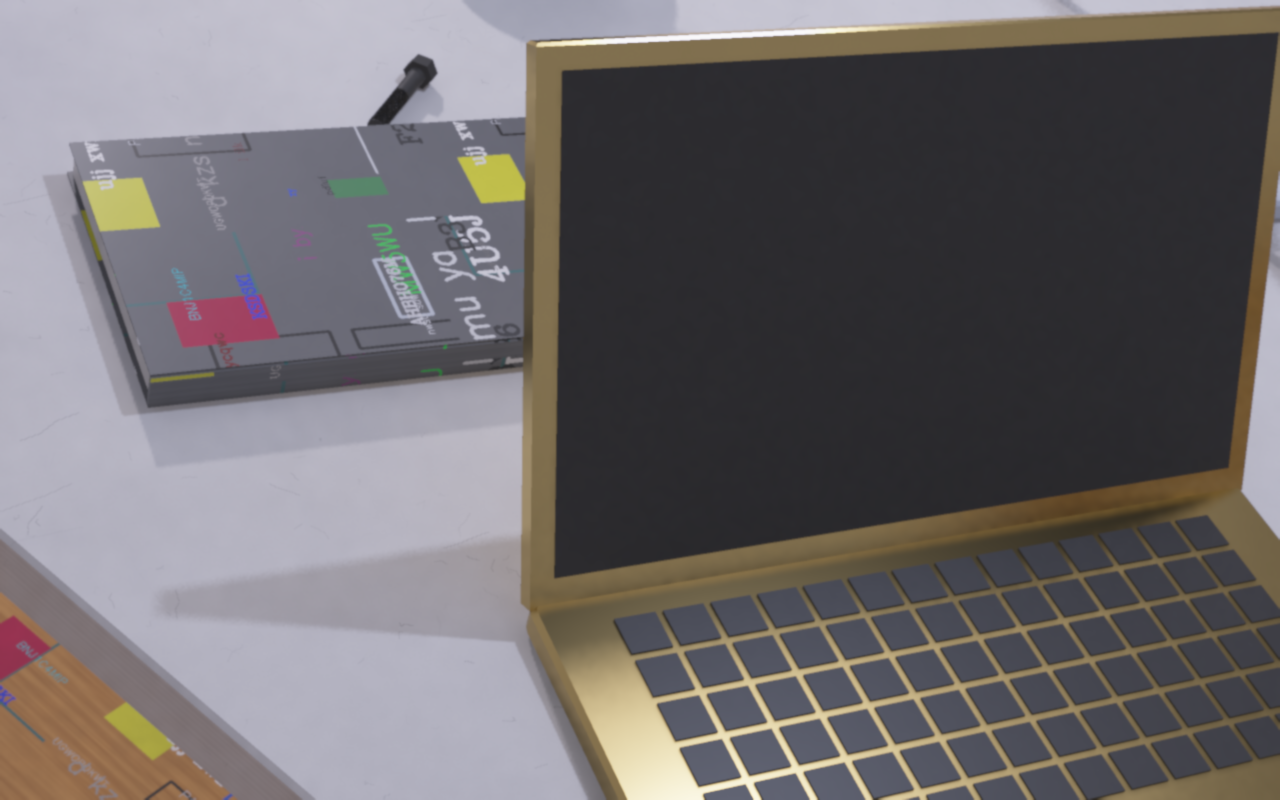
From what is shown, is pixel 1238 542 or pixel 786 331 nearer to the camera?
pixel 786 331

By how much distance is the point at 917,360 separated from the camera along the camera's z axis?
793 millimetres

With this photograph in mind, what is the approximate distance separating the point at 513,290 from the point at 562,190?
0.532ft

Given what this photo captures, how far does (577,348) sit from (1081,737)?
0.737 ft

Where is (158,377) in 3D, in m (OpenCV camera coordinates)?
(-0.174, -0.008, 0.787)

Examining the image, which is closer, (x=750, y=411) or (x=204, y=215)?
(x=750, y=411)

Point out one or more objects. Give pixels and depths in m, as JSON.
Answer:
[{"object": "book", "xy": [310, 254], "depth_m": 0.855}]

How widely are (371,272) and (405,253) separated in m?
0.020

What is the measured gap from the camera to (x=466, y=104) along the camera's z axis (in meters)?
0.980

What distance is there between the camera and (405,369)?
2.734 feet

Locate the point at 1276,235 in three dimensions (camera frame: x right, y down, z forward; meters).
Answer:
(0.309, -0.080, 1.054)

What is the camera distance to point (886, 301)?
779 mm

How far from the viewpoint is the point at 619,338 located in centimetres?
73.4

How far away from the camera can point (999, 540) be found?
0.829 metres

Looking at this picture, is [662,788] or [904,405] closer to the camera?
[662,788]

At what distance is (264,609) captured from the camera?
2.420 ft

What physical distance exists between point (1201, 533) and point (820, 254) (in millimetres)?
213

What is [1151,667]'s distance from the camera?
796mm
